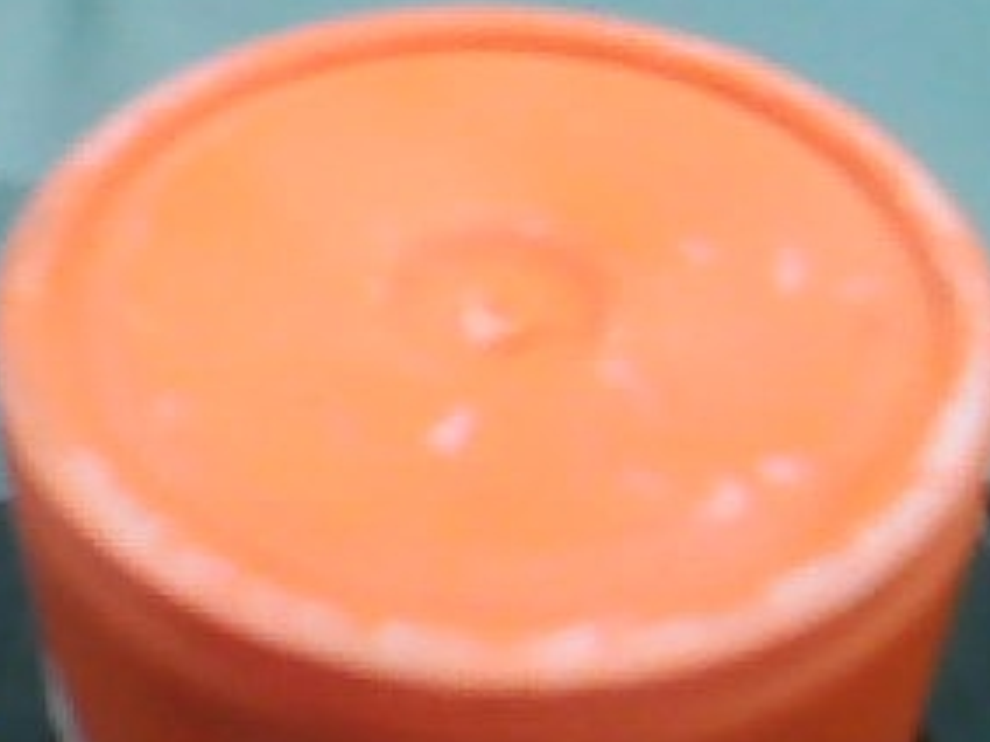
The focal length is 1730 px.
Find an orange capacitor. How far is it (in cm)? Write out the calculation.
Position in the image: (495, 404)
Edges: (15, 519), (984, 519)
Size in pixels = 984 - 15 = 969 px
Real size ~ 4.5 cm
Depth = focal length * real size / size in pixels = 1730 * 4.5 / 969 = 8.0 cm
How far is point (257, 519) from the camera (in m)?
0.076
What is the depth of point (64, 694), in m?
0.085
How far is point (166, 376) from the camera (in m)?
0.083
